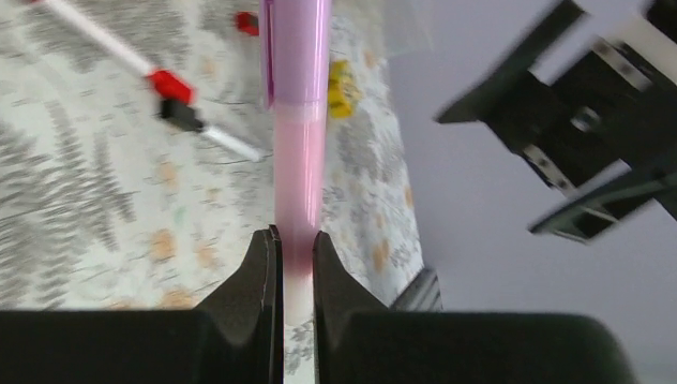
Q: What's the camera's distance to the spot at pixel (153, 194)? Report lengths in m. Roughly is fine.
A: 0.25 metres
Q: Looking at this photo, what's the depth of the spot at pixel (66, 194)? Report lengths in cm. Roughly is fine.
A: 20 centimetres
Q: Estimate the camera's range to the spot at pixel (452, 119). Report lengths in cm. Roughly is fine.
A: 32 centimetres
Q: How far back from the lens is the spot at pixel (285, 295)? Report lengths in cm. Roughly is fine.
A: 9 centimetres
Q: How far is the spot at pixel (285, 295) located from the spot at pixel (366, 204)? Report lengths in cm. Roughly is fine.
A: 50 centimetres
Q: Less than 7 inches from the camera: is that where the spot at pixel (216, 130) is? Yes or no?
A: no
